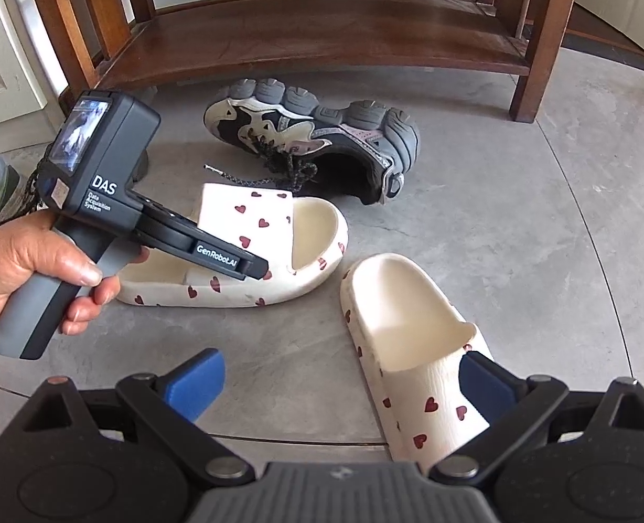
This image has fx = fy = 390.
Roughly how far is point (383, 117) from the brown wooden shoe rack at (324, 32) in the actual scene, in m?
Best guess: 0.21 m.
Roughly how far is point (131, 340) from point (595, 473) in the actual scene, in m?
Best guess: 0.40 m.
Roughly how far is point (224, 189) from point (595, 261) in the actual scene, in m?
Best guess: 0.42 m.
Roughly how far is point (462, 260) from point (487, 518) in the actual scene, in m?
Best guess: 0.38 m.
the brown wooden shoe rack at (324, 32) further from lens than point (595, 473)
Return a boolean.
true
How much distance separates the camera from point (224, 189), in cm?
Point (224, 189) sits about 35 cm away.
